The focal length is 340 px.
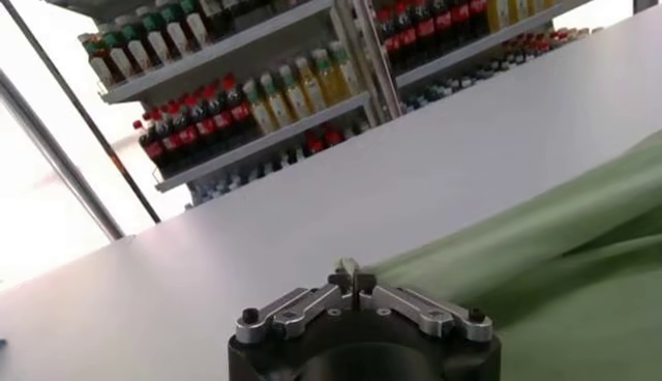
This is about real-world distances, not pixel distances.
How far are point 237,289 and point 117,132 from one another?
5.625ft

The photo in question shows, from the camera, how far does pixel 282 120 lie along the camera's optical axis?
1.271 meters

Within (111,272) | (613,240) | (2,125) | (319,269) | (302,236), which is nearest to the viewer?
(613,240)

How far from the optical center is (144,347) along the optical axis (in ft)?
1.073

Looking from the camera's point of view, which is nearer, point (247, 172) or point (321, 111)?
point (321, 111)

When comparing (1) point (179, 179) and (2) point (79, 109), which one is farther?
(1) point (179, 179)

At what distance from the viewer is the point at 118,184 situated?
188.2cm

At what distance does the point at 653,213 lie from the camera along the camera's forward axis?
230mm

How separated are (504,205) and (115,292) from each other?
0.480m

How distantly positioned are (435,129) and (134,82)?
109.1 centimetres

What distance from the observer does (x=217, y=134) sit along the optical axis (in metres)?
1.262

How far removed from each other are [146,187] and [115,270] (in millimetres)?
1476

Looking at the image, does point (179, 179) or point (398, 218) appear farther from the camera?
point (179, 179)

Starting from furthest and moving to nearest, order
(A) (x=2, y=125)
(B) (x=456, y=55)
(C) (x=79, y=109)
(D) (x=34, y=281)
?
(A) (x=2, y=125), (B) (x=456, y=55), (C) (x=79, y=109), (D) (x=34, y=281)

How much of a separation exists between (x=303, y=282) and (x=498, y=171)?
0.227m

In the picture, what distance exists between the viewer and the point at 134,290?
0.435 metres

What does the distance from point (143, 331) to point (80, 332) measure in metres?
0.113

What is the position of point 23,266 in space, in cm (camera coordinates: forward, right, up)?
(196.5, -178.9, -40.8)

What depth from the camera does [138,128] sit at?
1.230 metres

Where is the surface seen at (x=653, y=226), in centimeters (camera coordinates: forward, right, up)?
(22.9, 21.8, -2.0)

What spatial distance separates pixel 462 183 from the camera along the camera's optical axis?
0.358m

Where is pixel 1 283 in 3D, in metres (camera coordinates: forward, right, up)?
(1.981, -1.926, -0.507)

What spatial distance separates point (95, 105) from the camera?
163.2 cm
